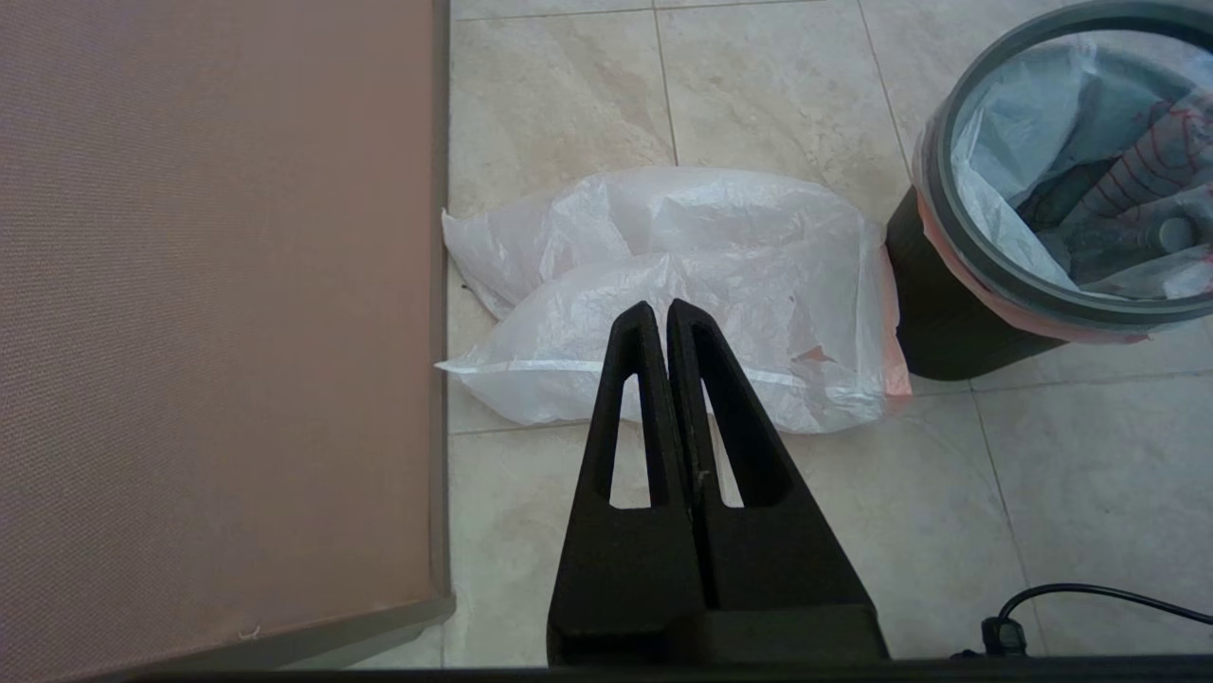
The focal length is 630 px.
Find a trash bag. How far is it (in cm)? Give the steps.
Pixel: (747, 243)
Edge pixels: (474, 291), (896, 305)
Size in the image = sqrt((896 - 474)**2 + (305 - 291)**2) = 422 px
Physical size ~ 45.5 cm
Depth = focal length * physical size / size in the image = 630 * 45.5 / 422 = 67.9 cm
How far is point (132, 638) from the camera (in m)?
0.289
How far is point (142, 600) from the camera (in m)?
0.296
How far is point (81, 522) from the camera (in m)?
0.274
